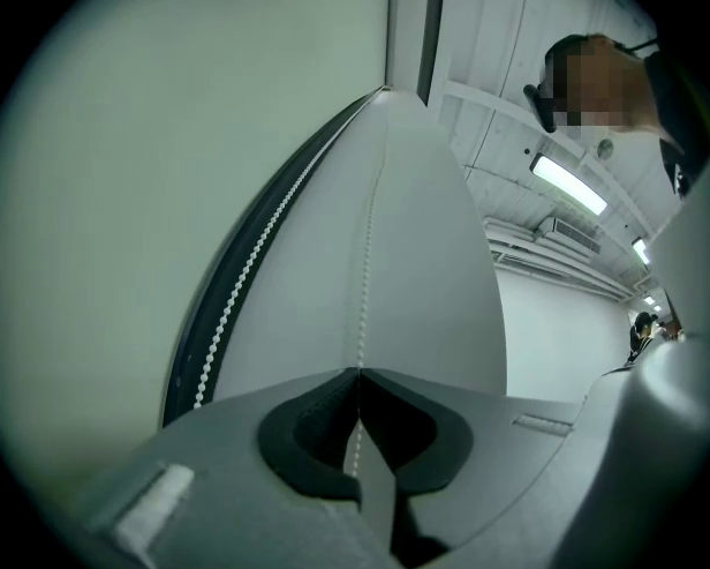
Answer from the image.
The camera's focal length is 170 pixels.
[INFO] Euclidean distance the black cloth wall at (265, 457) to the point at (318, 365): not in frame
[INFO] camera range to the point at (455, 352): 12.0 cm
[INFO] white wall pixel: (433, 259)
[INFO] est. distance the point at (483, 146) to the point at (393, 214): 178.9 cm
